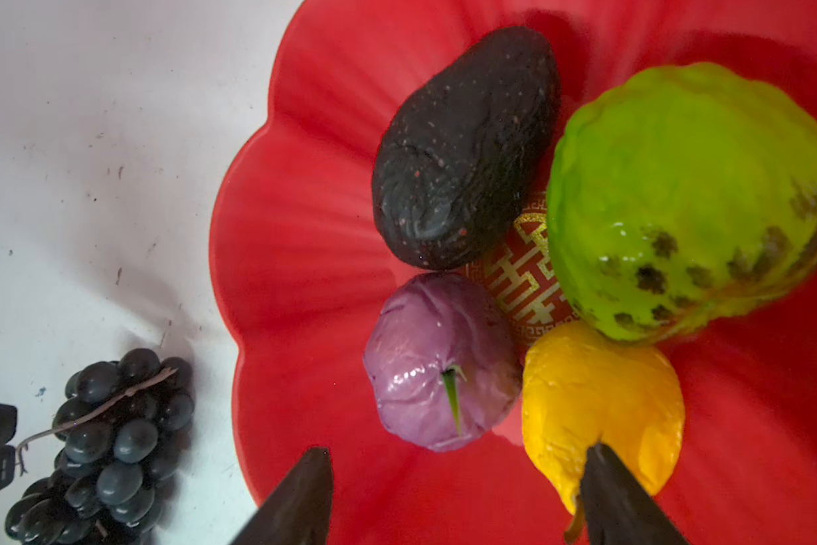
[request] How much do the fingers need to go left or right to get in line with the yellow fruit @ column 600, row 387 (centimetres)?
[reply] Right 4.3 centimetres.
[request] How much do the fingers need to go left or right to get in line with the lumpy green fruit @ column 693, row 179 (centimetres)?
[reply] Right 5.5 centimetres.
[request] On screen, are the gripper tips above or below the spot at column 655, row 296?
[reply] Below.
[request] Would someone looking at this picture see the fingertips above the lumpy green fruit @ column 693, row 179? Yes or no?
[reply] No.
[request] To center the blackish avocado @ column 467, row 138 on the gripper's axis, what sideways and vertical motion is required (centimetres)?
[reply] Right 0.5 centimetres and up 4.3 centimetres.
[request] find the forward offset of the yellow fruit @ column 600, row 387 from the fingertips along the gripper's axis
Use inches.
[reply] Approx. 1.3 inches.
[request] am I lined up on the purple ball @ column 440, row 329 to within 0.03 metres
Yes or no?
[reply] Yes.
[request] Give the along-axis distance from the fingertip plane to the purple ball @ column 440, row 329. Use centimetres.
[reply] Approx. 5.5 centimetres.
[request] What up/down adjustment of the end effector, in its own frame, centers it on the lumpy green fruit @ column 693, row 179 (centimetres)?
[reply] Up 4.8 centimetres.
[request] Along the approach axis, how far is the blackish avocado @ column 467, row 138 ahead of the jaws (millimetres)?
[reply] Approx. 80 millimetres.
